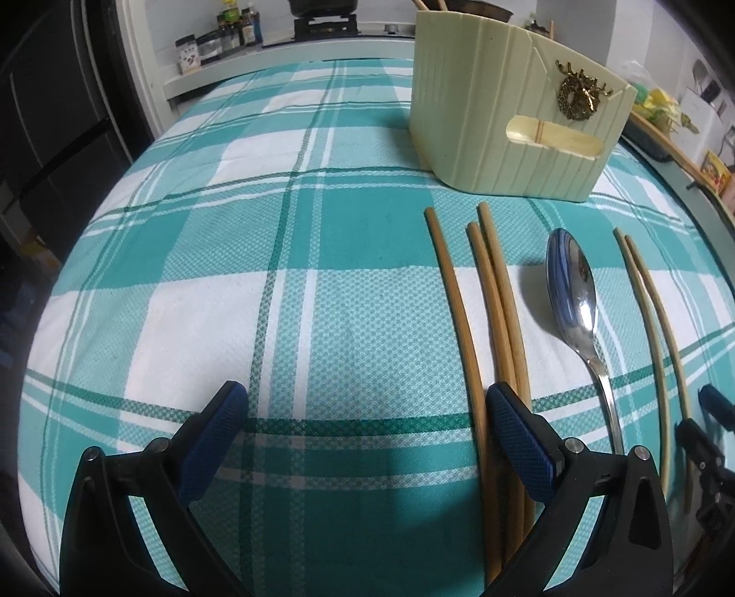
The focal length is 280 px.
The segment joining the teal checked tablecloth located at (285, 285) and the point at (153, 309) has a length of 85 millimeters.
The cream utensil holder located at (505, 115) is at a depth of 124 millimeters.
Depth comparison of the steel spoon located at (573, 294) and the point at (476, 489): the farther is the steel spoon located at (573, 294).
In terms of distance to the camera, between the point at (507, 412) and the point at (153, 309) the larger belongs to the point at (153, 309).
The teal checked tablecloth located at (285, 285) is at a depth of 140 millimeters.
